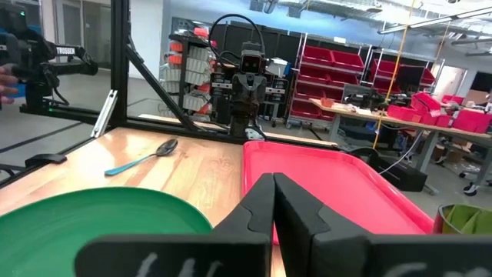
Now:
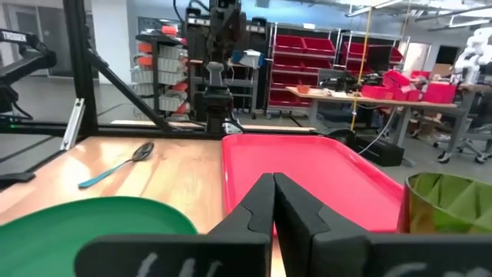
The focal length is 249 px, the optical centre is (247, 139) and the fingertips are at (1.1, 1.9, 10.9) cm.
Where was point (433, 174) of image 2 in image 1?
[469, 207]
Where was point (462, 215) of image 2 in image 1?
out of view
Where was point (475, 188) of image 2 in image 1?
out of view
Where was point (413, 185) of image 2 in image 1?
[446, 215]
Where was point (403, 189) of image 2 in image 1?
[435, 218]
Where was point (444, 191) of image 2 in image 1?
[479, 227]
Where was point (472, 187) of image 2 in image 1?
out of view
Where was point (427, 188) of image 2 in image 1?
[462, 220]
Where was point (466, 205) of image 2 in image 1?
out of view
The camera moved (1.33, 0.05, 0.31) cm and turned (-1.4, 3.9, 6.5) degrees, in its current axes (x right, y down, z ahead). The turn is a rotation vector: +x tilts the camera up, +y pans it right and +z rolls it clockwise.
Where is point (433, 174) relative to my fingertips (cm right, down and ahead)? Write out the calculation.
In image 1: (469, 207)
Lens distortion: small
Without the rotation = (469, 207) rotated by (1.4, -3.9, -6.5) degrees = (445, 174)
Shift in x = 445 - 433 = 12 px
Pixels from centre = 445 - 247 = 198 px
Depth = (focal length * move right - pixels from centre * move ahead) / shift = (249 * 1.33 - 198 * 0.31) / 12 = (331.17 - 61.38) / 12 = 269.79 / 12 = 22.5 cm
Right of the camera ~ 17.1 cm
Down from the camera ~ 3.2 cm
From the fingertips = (right, down, depth) - fingertips = (17.1, 3.2, 22.5) - (1.1, 1.9, 10.9) = (16.0, 1.3, 11.6) cm
Would the fingertips close on that exact spot? no
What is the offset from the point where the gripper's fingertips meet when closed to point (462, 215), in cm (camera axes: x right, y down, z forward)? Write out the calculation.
In image 1: out of view, so can't triangulate
Estimated depth ~ 21.3 cm
Right of the camera ~ 18.6 cm
Down from the camera ~ 6.6 cm
From the fingertips = (right, down, depth) - fingertips = (18.6, 6.6, 21.3) - (1.1, 1.9, 10.9) = (17.5, 4.7, 10.4) cm
Would the fingertips close on that exact spot? no
